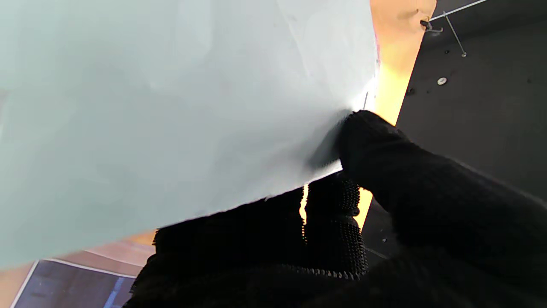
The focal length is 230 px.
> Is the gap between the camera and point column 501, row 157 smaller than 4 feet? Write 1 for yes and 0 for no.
0
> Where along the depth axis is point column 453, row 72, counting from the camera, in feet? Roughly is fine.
9 feet
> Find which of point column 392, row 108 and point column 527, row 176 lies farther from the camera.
point column 527, row 176
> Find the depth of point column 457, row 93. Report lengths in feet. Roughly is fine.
9 feet
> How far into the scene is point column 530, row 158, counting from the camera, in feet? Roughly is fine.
7 feet
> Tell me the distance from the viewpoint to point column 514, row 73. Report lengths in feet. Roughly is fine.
8 feet
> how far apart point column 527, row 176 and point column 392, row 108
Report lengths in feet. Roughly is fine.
7 feet
